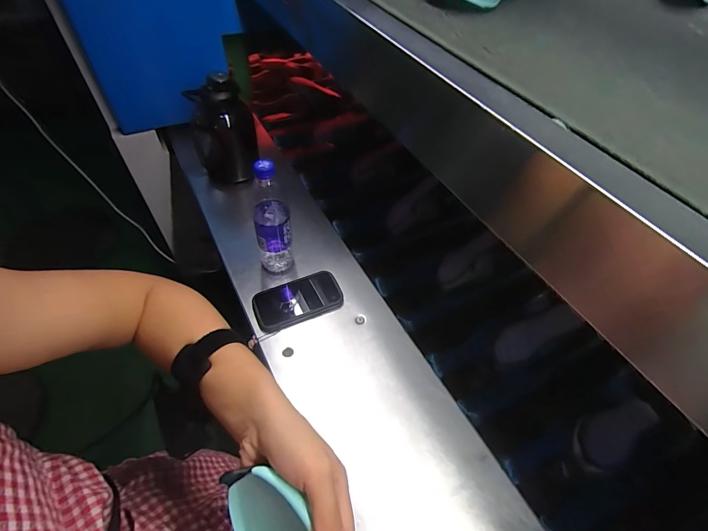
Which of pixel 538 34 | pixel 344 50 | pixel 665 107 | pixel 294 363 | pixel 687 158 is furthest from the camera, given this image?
pixel 344 50

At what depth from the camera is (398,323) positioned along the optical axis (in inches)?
25.90

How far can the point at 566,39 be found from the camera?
0.42 metres

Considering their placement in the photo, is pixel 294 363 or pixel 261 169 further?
pixel 294 363

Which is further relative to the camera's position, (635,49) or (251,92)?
(251,92)

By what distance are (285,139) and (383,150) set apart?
313 millimetres

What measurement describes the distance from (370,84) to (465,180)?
43.3 cm

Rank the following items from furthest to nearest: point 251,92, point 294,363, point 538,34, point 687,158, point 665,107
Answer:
point 251,92 > point 294,363 > point 538,34 > point 665,107 > point 687,158

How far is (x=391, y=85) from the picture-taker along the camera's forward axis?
96.8cm

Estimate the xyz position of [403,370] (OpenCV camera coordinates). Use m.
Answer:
(0.083, 0.175, 0.596)

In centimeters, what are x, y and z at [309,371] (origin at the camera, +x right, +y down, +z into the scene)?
(-7.3, 17.4, 58.6)

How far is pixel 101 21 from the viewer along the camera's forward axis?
1.17 m

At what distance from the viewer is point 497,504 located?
0.48 meters

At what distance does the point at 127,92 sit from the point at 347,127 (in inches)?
39.16

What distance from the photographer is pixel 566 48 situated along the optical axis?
16.06 inches

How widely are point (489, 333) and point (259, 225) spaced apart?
0.47 metres

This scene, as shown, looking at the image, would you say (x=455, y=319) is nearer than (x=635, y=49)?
No

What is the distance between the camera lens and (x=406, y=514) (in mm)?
473

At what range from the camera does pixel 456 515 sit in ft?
1.55

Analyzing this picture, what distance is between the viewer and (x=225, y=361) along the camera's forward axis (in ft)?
1.00

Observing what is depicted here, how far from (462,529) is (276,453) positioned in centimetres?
36.0

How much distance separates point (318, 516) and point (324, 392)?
0.34 metres

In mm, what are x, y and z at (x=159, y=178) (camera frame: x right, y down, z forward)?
(-600, -267, 1099)
